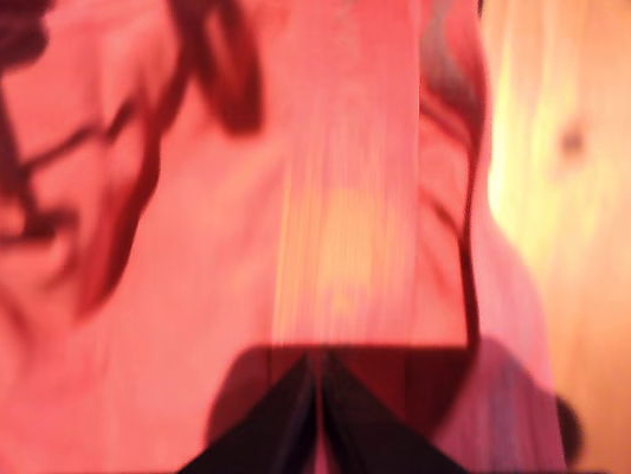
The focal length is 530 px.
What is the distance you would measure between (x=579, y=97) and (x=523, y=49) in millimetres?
21

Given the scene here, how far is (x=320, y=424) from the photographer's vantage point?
0.391 feet

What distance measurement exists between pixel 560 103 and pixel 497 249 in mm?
46

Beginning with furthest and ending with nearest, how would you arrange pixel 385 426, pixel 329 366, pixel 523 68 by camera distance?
pixel 523 68
pixel 329 366
pixel 385 426

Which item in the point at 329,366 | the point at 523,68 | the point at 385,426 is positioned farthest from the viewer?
the point at 523,68

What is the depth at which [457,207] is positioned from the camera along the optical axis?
152 mm

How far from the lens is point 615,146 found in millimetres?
152

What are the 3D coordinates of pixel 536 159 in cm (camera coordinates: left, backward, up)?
(-6.3, -15.6, 2.2)

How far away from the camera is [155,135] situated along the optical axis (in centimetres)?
17.1

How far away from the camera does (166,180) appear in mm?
169

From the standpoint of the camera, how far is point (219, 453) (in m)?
0.084

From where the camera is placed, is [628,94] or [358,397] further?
[628,94]

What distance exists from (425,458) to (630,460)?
97mm

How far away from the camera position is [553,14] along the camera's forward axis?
0.158 m

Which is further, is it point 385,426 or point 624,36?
point 624,36

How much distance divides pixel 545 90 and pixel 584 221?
39mm

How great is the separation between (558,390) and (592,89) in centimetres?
8.5

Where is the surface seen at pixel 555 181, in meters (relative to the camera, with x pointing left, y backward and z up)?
(-0.068, -0.154, 0.016)

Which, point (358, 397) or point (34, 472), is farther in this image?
point (34, 472)

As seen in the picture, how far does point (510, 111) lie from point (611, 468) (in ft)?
0.338

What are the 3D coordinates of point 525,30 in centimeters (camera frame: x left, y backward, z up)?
(-6.0, -15.9, 6.0)

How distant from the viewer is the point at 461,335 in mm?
146

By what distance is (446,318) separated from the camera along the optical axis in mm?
147
